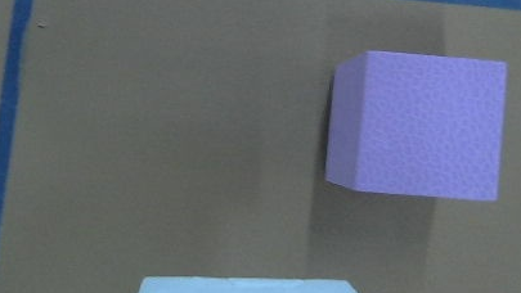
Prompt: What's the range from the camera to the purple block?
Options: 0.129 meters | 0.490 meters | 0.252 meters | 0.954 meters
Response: 0.252 meters

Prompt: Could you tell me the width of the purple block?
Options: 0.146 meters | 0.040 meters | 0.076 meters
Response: 0.076 meters

